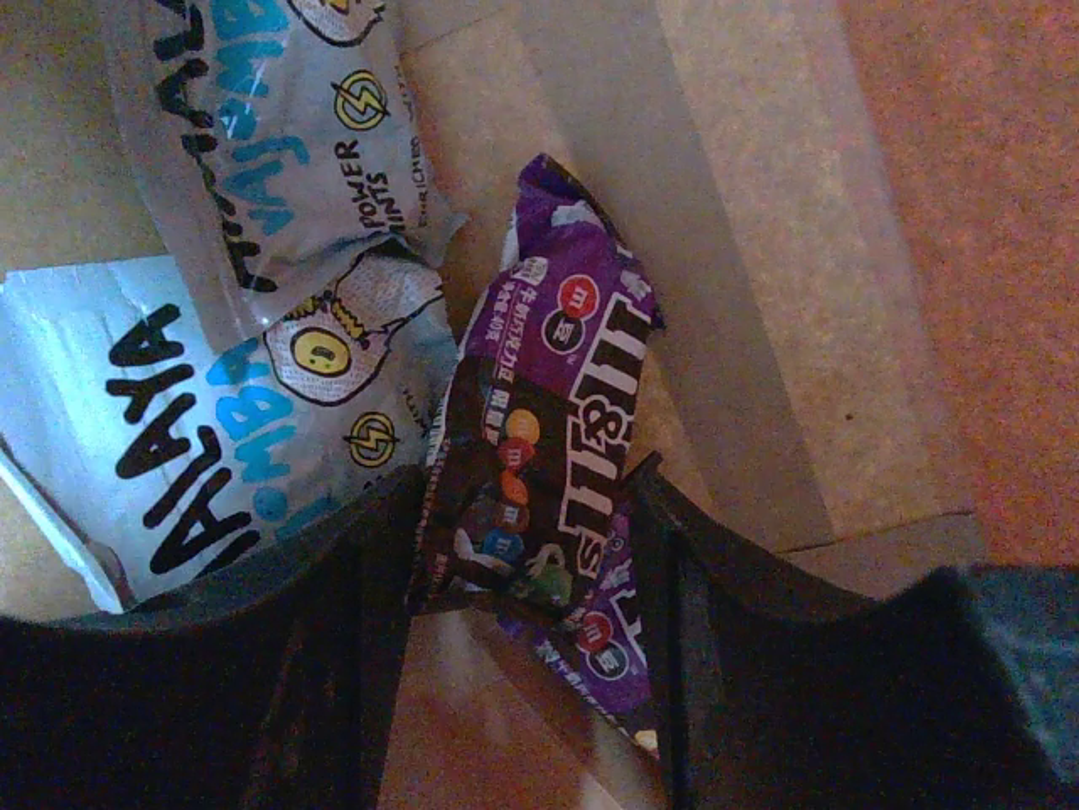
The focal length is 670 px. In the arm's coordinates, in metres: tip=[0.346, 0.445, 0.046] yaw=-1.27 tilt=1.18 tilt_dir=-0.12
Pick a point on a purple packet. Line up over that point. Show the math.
Purple packet: pixel (540, 488)
Where the gripper would land: (538, 475)
Error right in the image ≈ -0.007 m
Error up in the image ≈ -0.003 m
Image right, in the arm's axes = (cos(yaw), sin(yaw)) = (cos(-1.27), sin(-1.27)) = (0.296, -0.955)
Image up, in the arm's axes = (-sin(yaw), cos(yaw)) = (0.955, 0.296)
Move = error right × image right + error up × image up = -0.007 × (0.296, -0.955) + (-0.003) × (0.955, 0.296) = (-0.005, 0.006) m
New position = tip + move = (0.346, 0.445) + (-0.005, 0.006) = (0.341, 0.451) m
Distance to move = √((-0.005)² + 0.006²) = 0.008 m
Lined up already (within 0.02 m)? 0.008 < 0.02, so yes
